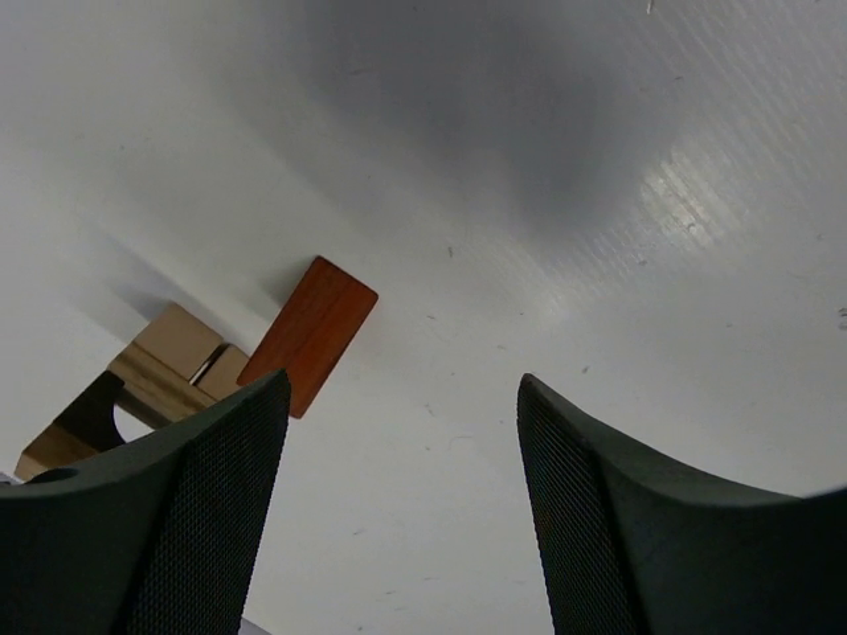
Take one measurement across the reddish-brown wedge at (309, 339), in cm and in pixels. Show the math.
True size: about 3.1 cm
Endpoints: (275, 317), (339, 359)
Size in pixels = sqrt((339 - 275)^2 + (359 - 317)^2) = 77 px
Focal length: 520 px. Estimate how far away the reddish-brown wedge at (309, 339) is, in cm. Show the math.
Distance = focal length * true size / size in pixels = 520 * 3.1 / 77 = 20.9 cm
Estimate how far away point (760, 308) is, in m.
0.17
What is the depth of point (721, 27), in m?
0.12
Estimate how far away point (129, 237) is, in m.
0.23
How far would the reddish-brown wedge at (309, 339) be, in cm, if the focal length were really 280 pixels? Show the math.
Distance = focal length * true size / size in pixels = 280 * 3.1 / 77 = 11.3 cm
